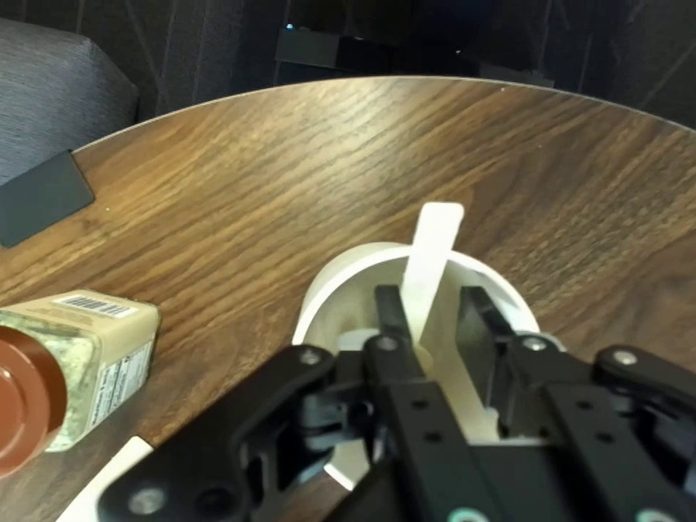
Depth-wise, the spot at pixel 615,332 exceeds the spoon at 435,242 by 12.1 cm.
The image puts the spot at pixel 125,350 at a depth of 21.1 cm.
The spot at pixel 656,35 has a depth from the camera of 129.2 cm.
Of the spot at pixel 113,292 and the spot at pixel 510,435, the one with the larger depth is the spot at pixel 113,292.
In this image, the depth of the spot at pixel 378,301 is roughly 15.3 cm.
